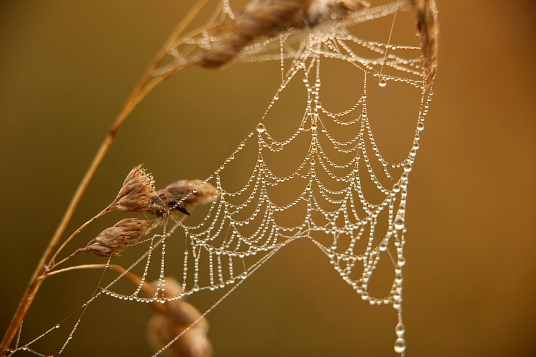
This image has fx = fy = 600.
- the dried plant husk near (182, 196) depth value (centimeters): 11.0
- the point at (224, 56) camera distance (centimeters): 9.8
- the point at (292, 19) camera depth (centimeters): 9.8
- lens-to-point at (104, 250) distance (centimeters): 10.5
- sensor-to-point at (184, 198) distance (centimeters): 11.0
